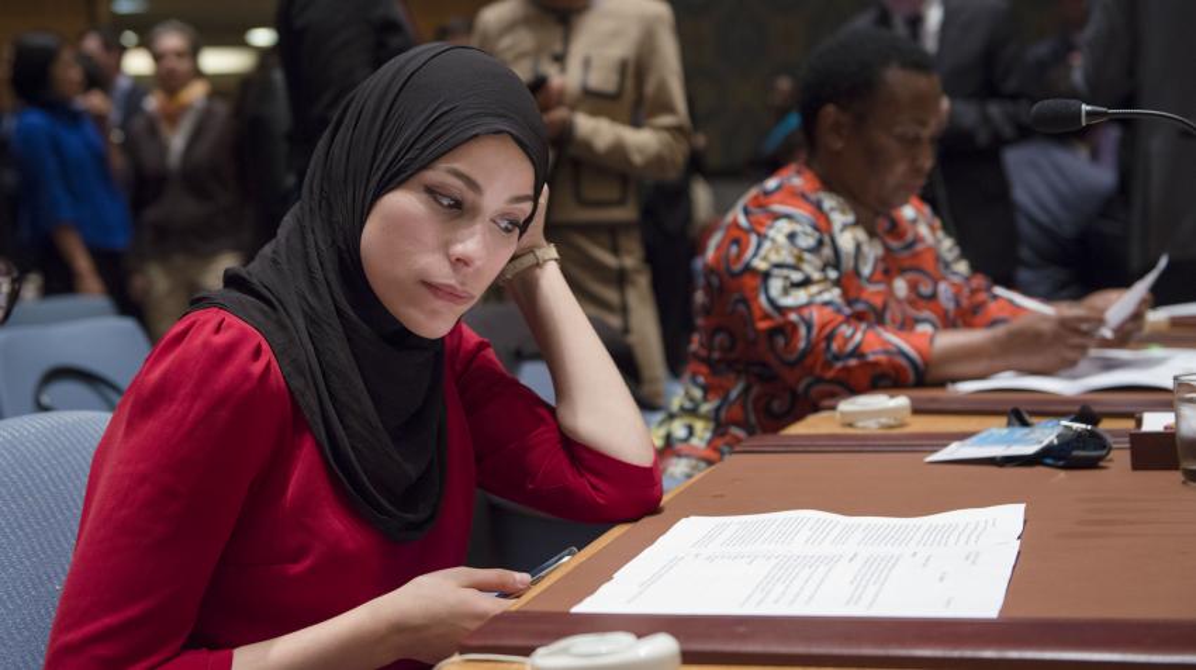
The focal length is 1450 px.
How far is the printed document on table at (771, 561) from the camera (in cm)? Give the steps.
Edge pixels: (625, 564), (1016, 564)
Physical size ≈ 29.6 cm
Size in the image = 1016 - 625 = 391 px
Depth = focal length · physical size / size in the image = 1450 · 29.6 / 391 = 109.8 cm
